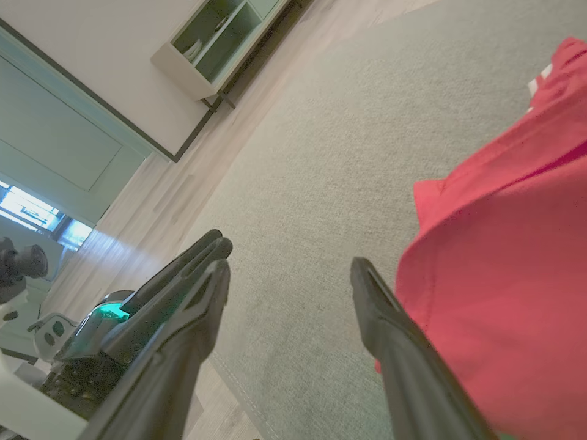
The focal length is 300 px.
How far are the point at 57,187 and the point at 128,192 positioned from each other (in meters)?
0.583

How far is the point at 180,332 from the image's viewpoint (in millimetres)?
72

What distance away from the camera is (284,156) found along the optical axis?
14.48 inches

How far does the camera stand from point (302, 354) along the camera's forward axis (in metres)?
0.210

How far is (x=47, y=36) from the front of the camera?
1.651m

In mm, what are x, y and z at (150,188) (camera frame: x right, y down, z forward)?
(-1070, -234, 2238)

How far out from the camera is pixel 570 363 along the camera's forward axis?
94mm

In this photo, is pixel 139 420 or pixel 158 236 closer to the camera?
pixel 139 420

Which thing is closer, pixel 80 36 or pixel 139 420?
pixel 139 420

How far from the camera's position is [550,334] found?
0.100 meters

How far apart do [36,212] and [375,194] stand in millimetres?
3352

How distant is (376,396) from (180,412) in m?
0.136

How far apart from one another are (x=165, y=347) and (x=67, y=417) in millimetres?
104

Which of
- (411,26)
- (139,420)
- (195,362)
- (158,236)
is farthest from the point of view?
(158,236)

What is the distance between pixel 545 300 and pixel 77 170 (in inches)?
125.77

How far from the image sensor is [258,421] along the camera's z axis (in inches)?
8.55

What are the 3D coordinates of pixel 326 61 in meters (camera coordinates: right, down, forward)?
(0.049, -0.233, 0.462)

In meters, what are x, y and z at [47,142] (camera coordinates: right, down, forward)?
(-2.014, -0.643, 2.424)

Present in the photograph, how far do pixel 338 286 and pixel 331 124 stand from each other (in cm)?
19.1

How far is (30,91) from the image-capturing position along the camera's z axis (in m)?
2.268

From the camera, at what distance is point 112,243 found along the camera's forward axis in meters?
2.119

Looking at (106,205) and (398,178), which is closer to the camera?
(398,178)

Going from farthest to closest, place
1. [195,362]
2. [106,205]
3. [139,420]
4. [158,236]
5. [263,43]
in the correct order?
[106,205] > [263,43] > [158,236] > [195,362] > [139,420]
